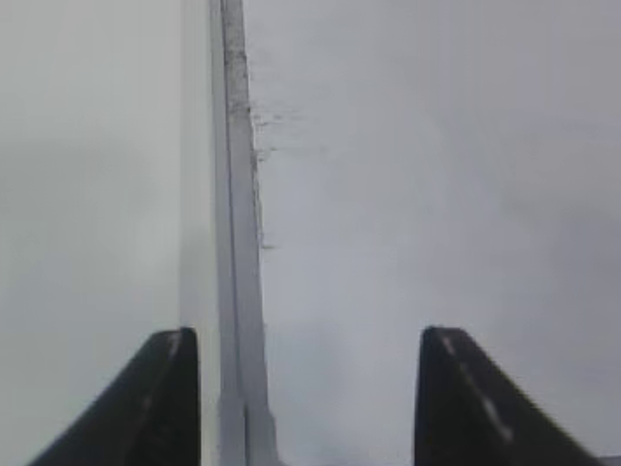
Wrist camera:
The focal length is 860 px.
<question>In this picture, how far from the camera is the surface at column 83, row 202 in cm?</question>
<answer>about 36.9 cm</answer>
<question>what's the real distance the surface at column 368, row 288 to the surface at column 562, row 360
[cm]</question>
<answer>about 7.8 cm</answer>
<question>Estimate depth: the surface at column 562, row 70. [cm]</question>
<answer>about 42.5 cm</answer>
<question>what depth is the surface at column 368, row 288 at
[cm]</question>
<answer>about 34.9 cm</answer>
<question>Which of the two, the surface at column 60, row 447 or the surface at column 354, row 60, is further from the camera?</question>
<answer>the surface at column 354, row 60</answer>
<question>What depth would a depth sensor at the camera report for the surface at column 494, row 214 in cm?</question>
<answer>about 37.4 cm</answer>
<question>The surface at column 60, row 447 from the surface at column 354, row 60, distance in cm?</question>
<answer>about 35.3 cm</answer>
